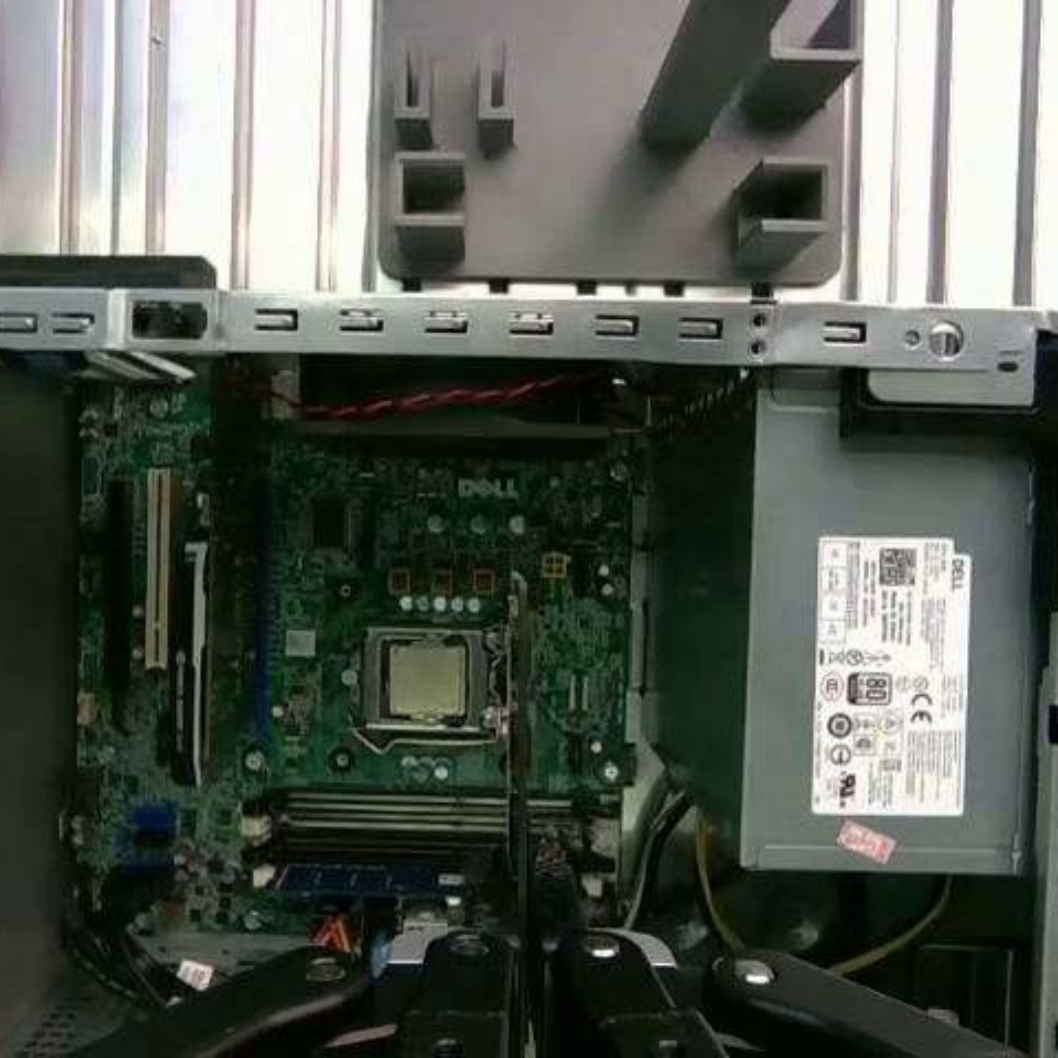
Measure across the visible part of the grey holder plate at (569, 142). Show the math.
Actual span ~ 20.8 cm
Edges: (378, 142), (843, 142)
Span in pixels = 843 - 378 = 465 px
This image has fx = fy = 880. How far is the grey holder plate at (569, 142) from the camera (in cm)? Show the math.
Depth = focal length * actual span / span in pixels = 880 * 20.8 / 465 = 39.4 cm
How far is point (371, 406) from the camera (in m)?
0.236
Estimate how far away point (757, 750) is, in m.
0.242
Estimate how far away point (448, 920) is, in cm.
36.7
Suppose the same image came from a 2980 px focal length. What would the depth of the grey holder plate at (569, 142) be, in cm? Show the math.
Depth = focal length * actual span / span in pixels = 2980 * 20.8 / 465 = 133.3 cm
